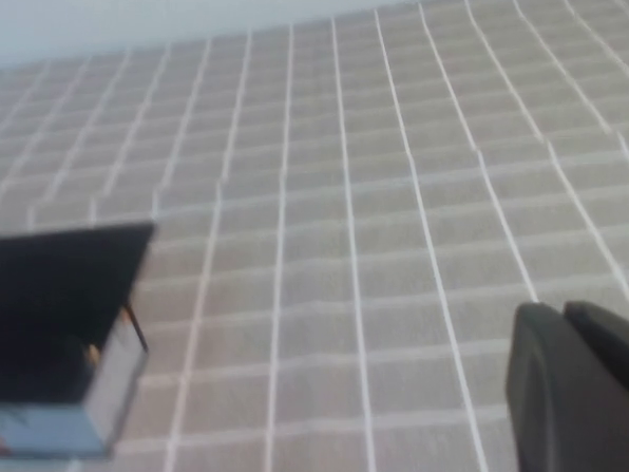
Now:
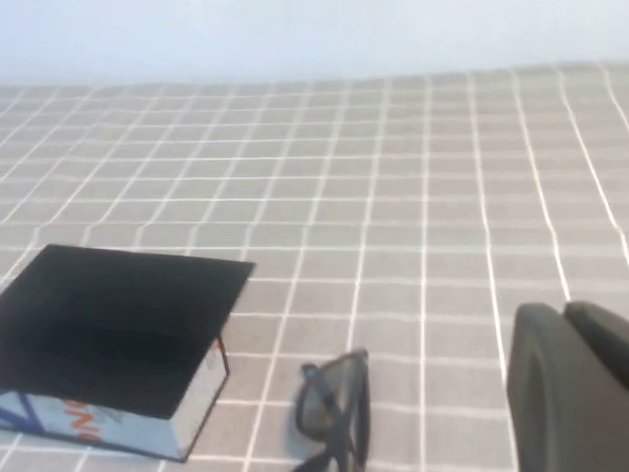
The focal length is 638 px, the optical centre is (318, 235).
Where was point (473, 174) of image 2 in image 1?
[390, 107]
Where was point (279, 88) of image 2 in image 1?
[177, 47]
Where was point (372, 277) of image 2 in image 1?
[294, 223]
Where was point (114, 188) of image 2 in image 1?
[1, 169]
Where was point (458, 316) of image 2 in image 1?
[390, 249]
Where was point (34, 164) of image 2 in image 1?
out of view
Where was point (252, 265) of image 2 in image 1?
[158, 225]
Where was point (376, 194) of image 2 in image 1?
[291, 140]
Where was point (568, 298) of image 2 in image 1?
[501, 214]
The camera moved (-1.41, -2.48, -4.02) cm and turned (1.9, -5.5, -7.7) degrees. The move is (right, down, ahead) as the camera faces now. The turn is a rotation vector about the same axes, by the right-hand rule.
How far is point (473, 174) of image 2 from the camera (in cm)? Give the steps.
Match in image 1: (390, 107)
Lens distortion: small
Corrected for the turn = (390, 107) rotated by (-1.9, 5.5, 7.7) degrees = (468, 142)
Parallax in y = 142 - 174 = -32 px
Pixels from centre = 142 - 235 = -93 px
Depth = (focal length * move down - pixels from centre * move ahead) / parallax = (638 * (-2.48) - (-93) * (-4.02)) / (-32) = (-1582.24 - 373.86) / (-32) = -1956.1 / (-32) = 61.1 cm
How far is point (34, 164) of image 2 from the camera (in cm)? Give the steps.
Match in image 1: out of view, so can't triangulate
Depth by eye ~ 72.2 cm
